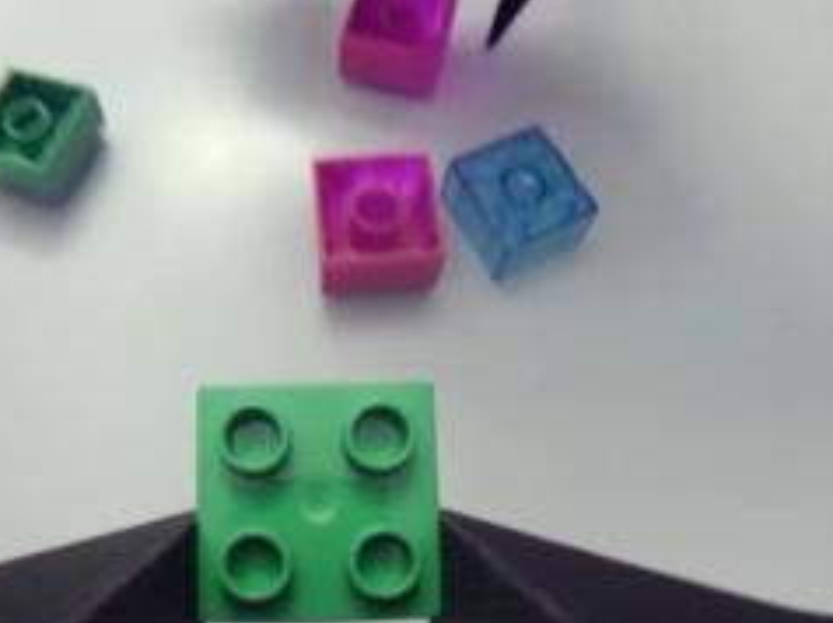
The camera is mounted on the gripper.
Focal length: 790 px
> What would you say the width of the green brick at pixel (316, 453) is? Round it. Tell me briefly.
The green brick at pixel (316, 453) has a width of 0.03 metres.
